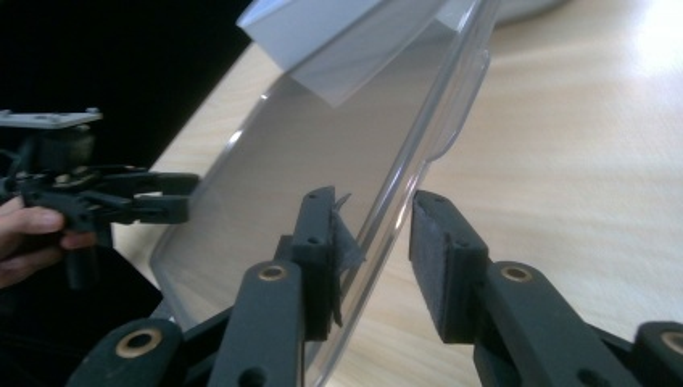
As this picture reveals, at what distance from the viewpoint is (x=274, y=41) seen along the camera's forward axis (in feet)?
1.156

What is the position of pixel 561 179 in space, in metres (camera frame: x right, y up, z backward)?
(0.095, 0.006, -0.149)

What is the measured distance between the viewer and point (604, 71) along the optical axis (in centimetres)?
16.7

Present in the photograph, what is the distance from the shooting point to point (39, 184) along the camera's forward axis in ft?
0.885

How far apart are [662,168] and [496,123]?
75 millimetres

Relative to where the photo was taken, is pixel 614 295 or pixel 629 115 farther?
pixel 629 115

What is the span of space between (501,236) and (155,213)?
26.8 cm

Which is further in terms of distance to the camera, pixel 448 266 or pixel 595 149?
pixel 595 149

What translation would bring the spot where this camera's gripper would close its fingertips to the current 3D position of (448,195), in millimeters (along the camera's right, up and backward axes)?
(46, 5, -67)

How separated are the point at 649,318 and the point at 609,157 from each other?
66 mm

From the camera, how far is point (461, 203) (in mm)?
172

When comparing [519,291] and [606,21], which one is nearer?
[519,291]

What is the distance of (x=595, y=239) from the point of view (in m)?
0.129

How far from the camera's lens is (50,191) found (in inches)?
10.57

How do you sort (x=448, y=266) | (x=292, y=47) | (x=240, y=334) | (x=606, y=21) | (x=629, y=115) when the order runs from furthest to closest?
(x=292, y=47)
(x=606, y=21)
(x=629, y=115)
(x=448, y=266)
(x=240, y=334)

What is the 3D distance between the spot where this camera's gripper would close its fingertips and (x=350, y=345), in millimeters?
82

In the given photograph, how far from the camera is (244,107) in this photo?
451 mm

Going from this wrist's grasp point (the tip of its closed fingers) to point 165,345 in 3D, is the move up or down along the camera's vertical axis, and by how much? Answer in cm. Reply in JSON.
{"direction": "down", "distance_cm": 1.8}

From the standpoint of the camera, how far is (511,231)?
14.9cm

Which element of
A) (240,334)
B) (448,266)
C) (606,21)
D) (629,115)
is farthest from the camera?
(606,21)

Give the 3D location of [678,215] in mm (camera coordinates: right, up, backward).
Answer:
(115, -7, -118)

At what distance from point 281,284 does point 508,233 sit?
117 mm

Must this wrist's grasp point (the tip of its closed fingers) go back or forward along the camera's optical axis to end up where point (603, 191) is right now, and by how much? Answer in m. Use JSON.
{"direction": "forward", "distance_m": 0.024}

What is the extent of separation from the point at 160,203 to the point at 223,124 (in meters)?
0.190

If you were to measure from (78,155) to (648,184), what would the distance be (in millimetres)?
384

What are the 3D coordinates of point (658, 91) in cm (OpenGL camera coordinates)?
(13.4, 4.3, -14.7)

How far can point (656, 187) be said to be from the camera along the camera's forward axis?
12.7 cm
